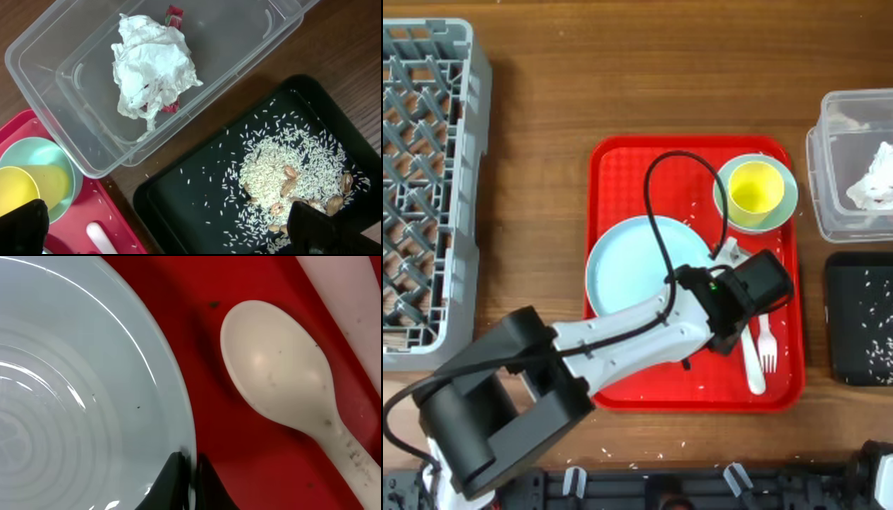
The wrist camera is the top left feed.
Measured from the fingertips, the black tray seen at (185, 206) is 27 centimeters away.
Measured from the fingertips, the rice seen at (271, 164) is 27 centimeters away.
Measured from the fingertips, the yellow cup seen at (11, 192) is 30 centimeters away.
